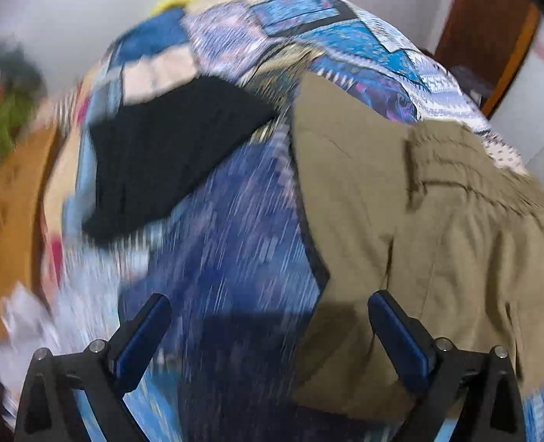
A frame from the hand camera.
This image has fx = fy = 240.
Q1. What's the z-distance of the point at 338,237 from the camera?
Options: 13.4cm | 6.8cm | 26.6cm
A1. 13.4cm

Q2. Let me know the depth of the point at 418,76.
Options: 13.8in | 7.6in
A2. 13.8in

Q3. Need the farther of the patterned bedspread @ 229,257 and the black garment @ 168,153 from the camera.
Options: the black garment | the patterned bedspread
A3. the black garment

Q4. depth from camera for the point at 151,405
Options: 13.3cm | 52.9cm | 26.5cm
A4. 13.3cm

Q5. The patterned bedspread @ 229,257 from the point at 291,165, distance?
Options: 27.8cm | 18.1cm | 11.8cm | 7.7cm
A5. 7.7cm

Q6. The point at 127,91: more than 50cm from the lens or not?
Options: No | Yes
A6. No

